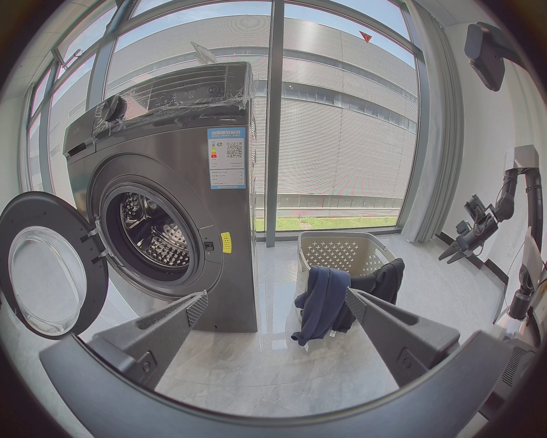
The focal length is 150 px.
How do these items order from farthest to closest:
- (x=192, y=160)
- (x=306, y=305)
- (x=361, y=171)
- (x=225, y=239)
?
(x=361, y=171) > (x=306, y=305) > (x=225, y=239) > (x=192, y=160)

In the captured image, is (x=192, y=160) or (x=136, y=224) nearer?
(x=192, y=160)

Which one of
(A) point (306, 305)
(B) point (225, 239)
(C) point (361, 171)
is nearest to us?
(B) point (225, 239)

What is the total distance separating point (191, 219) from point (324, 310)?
0.455 metres

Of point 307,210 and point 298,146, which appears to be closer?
point 298,146

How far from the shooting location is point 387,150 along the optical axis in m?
1.042

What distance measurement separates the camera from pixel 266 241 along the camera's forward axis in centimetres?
109.8

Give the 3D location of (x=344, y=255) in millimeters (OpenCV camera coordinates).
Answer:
(358, 185, 684)

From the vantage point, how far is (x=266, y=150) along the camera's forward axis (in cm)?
85.2

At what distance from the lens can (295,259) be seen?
39.09 inches

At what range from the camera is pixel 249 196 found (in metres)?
0.288

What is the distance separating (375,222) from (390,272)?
118.5 centimetres

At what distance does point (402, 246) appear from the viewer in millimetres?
1112

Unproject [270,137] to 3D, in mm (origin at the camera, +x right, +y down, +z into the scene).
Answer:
(-13, -477, 801)

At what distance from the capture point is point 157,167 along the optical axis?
24.1 cm

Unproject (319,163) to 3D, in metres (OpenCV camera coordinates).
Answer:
(0.351, -0.417, 1.043)

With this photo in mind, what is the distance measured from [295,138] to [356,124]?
52.4 cm

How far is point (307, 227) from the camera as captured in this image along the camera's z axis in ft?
4.167

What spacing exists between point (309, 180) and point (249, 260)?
90.8 cm

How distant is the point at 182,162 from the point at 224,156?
0.277ft

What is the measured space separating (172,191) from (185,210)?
0.049m

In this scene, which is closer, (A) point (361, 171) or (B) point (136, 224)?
(B) point (136, 224)

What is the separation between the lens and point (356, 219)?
1313mm
